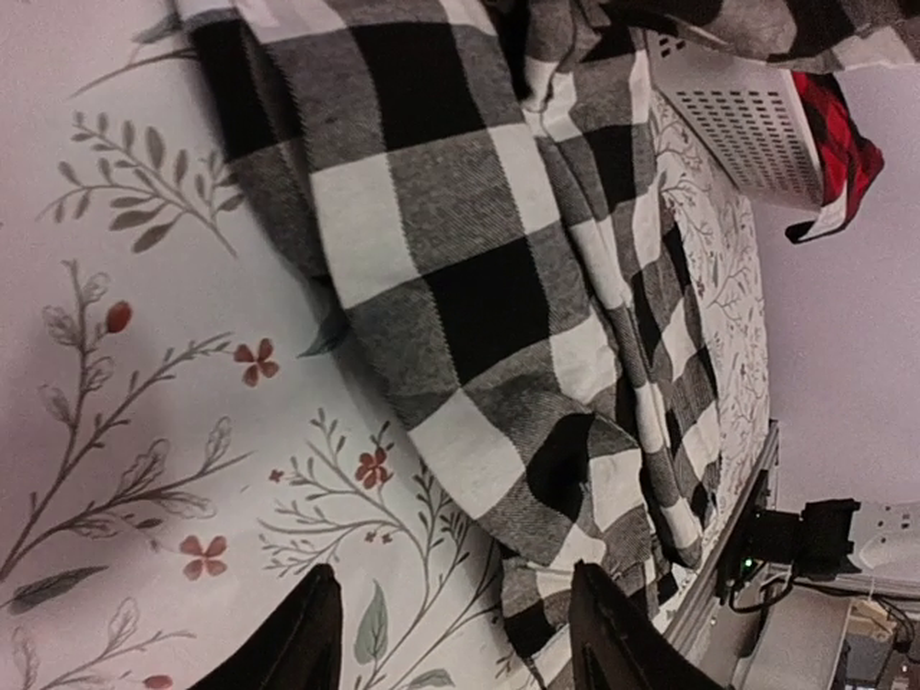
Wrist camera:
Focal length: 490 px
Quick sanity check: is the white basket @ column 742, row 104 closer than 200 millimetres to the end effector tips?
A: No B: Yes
A
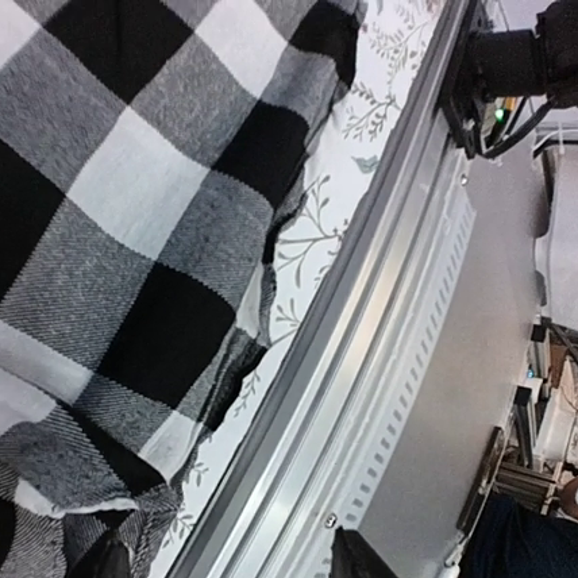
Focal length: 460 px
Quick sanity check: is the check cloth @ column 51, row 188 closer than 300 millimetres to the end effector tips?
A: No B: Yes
B
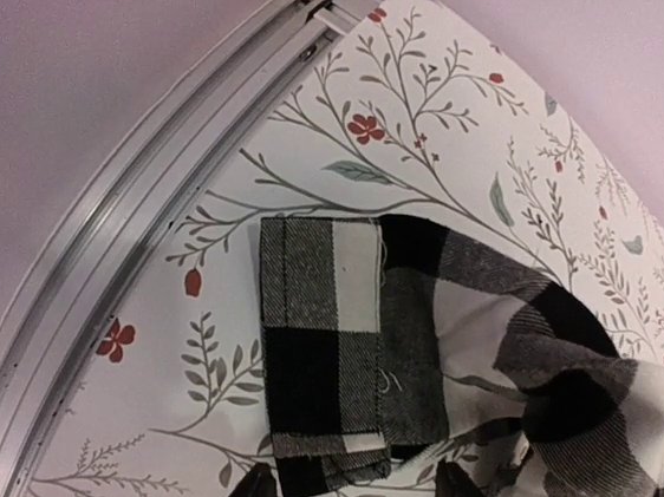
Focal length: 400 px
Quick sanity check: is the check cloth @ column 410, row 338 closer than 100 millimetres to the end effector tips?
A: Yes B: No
A
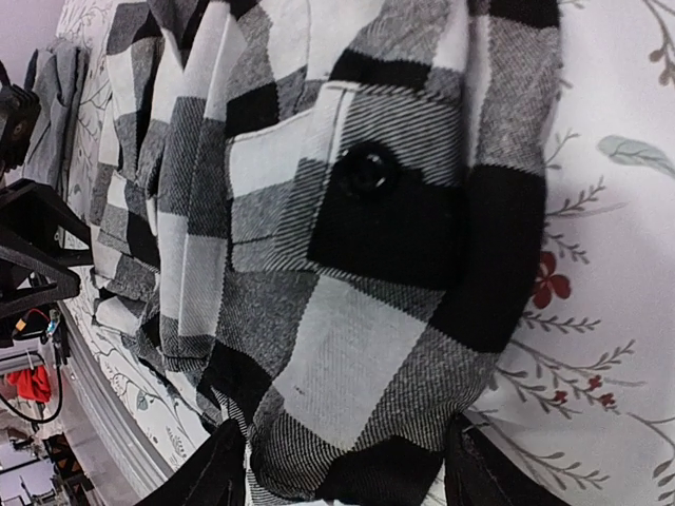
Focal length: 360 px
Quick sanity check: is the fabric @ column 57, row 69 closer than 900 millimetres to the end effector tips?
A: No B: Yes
B
